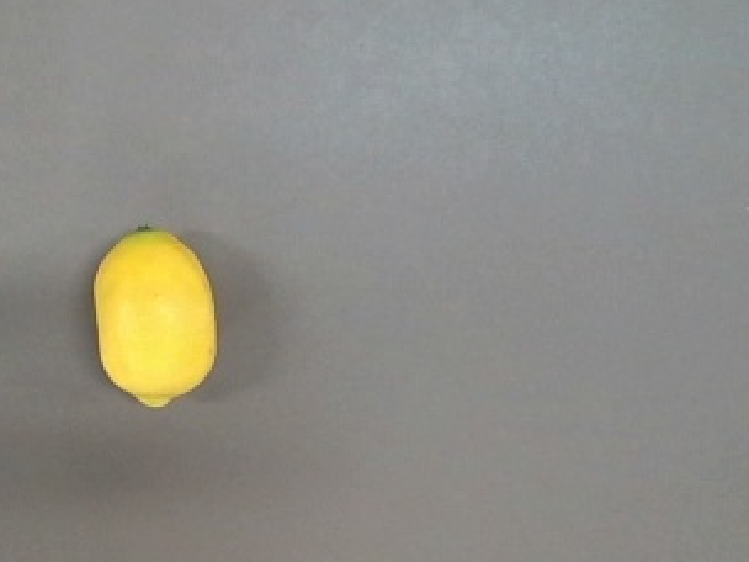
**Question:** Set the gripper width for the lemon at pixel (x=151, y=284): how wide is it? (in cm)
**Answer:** 5.9 cm.

